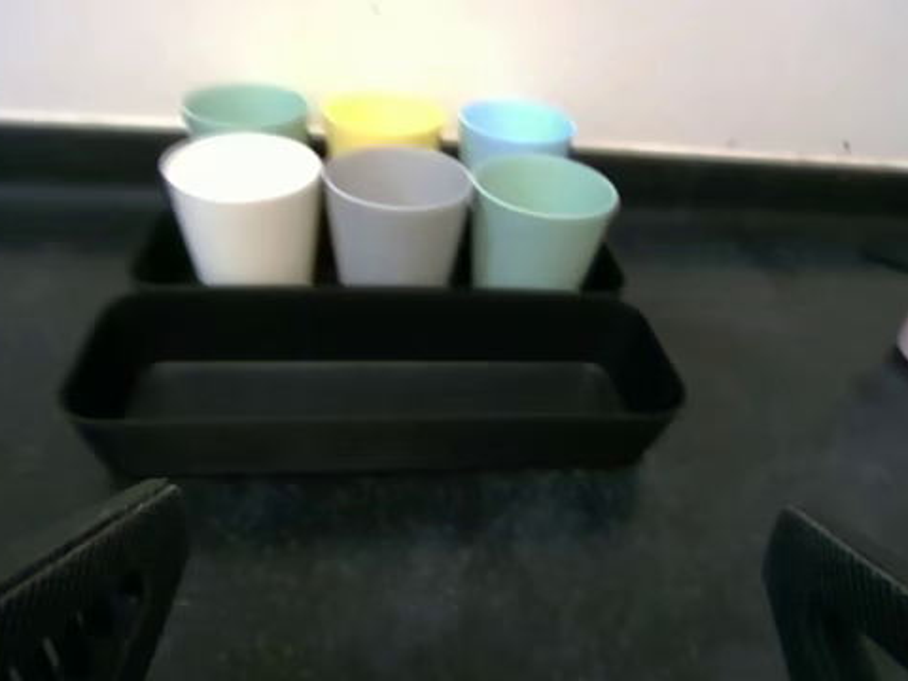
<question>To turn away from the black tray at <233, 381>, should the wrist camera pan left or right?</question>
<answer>Right.</answer>
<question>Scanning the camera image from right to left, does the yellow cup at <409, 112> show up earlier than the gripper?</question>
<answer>No.</answer>
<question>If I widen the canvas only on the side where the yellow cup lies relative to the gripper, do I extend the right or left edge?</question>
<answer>Left.</answer>
